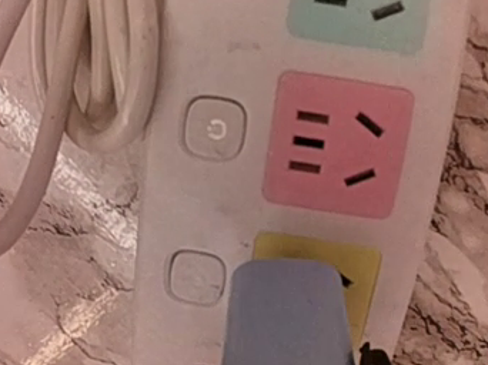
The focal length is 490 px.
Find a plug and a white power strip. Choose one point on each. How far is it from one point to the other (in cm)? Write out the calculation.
Plug: at (288, 355), depth ~ 8.5 cm
White power strip: at (190, 12), depth ~ 11.8 cm
Offset across the image ~ 7.5 cm
Depth offset = 11.8 - 8.5 = 3.3 cm
Straight-line distance = sqrt(offset across the image**2 + depth offset**2) = sqrt(7.5**2 + 3.3**2) = 8.2 cm
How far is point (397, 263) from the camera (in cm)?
12.5
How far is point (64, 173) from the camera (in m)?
0.159
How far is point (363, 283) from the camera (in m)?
0.126
